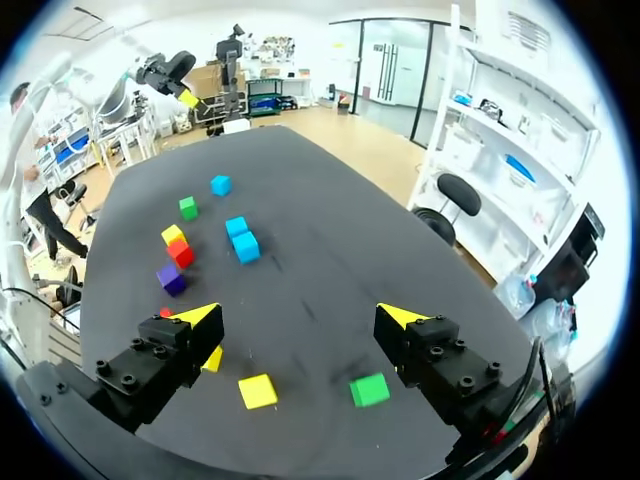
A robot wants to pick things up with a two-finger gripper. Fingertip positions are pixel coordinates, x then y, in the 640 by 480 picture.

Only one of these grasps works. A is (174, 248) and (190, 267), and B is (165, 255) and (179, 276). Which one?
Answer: A

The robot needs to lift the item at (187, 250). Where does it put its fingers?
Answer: [[166, 255], [201, 259]]

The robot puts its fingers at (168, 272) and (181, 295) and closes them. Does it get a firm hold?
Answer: Yes

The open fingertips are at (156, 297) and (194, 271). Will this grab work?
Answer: Yes

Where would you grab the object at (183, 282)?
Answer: [[156, 291], [194, 276]]

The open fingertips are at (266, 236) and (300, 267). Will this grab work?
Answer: No

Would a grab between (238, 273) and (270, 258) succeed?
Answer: No

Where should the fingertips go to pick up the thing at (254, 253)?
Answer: [[231, 258], [262, 245]]

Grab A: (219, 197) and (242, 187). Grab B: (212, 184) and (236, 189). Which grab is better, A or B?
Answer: B

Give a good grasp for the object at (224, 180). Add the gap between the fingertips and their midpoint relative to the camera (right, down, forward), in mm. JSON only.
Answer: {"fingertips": [[210, 192], [232, 183]], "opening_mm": 55, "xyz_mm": [-184, -98, 425]}

